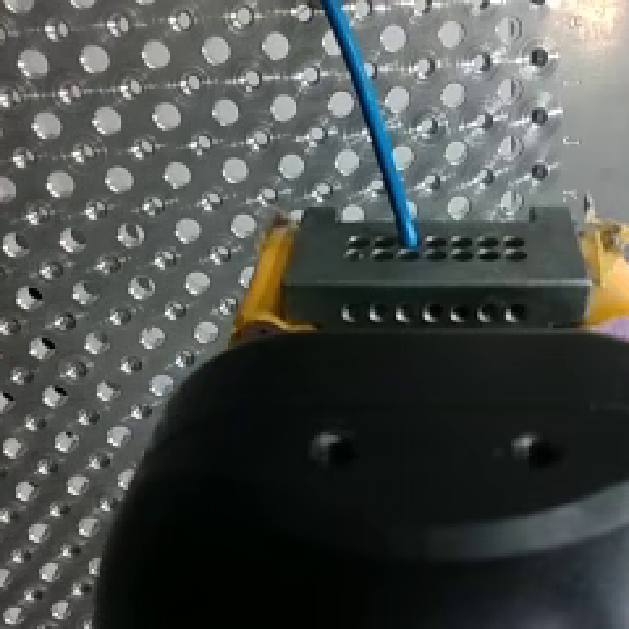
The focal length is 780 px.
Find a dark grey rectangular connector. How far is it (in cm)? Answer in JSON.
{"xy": [494, 273], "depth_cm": 11.0}
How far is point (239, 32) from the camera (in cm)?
26.5
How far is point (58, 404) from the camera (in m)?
0.305
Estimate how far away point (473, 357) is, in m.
0.080
